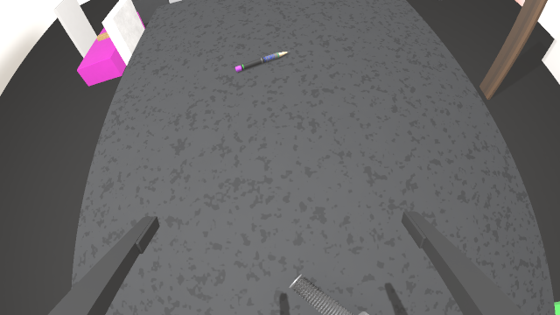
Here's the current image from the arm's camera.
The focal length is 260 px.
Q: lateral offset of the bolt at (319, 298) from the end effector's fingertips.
Right by 40 mm
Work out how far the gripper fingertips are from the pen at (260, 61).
388 mm
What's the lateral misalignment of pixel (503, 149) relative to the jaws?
Right by 370 mm
